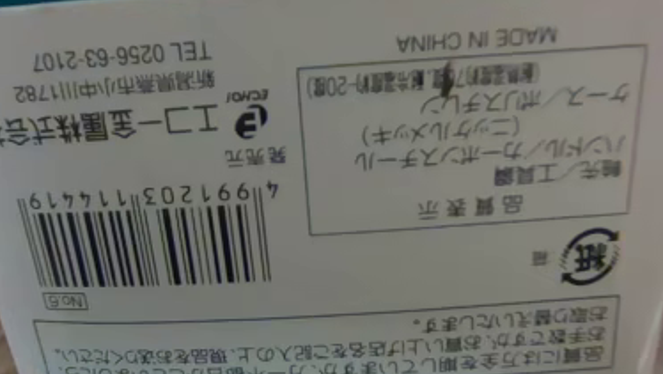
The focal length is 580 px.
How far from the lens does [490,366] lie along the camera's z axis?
6.2 centimetres

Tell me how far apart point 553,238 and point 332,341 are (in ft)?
0.083

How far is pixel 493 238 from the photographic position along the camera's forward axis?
58 millimetres

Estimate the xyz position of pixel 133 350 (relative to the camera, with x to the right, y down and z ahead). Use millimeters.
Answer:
(-22, 18, 63)

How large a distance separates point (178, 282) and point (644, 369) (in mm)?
53

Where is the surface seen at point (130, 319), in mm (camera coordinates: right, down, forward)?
(-22, 15, 62)

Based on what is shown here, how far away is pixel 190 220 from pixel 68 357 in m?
0.023

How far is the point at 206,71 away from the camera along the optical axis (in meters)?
0.053

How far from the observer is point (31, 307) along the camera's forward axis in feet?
0.204

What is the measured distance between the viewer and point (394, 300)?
0.195ft

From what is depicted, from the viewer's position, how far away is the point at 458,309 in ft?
0.197

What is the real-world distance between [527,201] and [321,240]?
0.81 inches

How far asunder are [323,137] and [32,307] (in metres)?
0.038

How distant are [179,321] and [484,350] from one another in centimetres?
3.3

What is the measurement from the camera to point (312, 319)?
0.060 meters

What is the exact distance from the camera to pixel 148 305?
6.1 cm

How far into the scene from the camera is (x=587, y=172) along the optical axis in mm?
56

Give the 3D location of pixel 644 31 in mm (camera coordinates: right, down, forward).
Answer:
(28, -14, 52)
